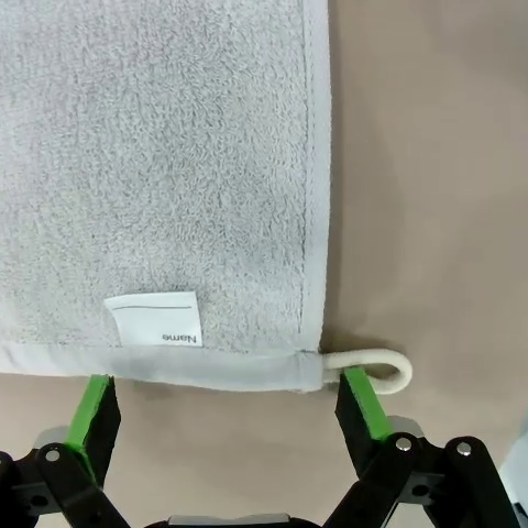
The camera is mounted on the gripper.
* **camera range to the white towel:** 118 mm
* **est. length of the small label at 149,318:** 31 mm
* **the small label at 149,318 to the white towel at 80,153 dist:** 62 mm
